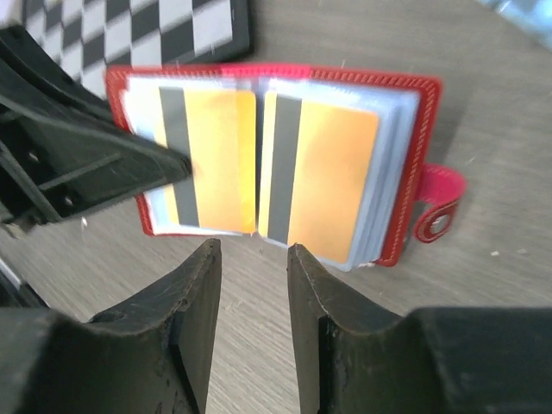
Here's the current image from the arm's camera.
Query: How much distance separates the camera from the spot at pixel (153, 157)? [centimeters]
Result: 19.2
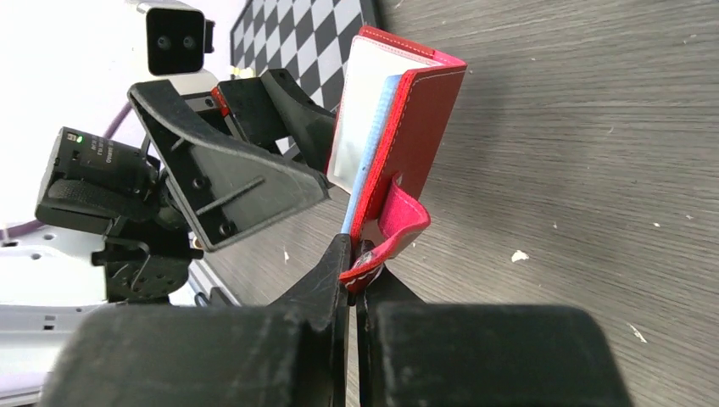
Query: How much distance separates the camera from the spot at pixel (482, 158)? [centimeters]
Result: 24.1
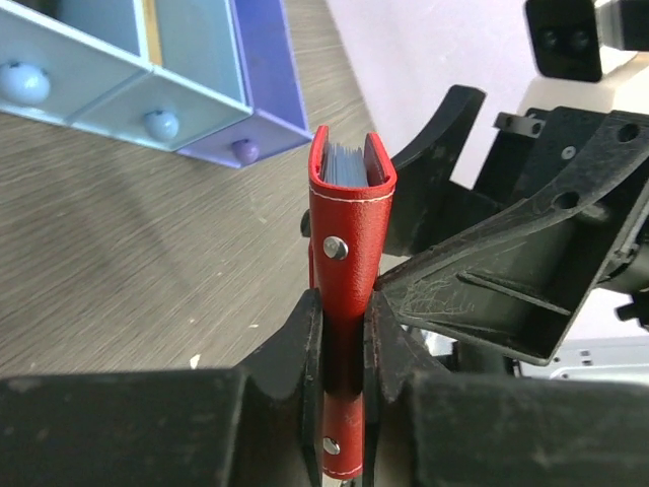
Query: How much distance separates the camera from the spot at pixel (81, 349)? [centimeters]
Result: 23.3
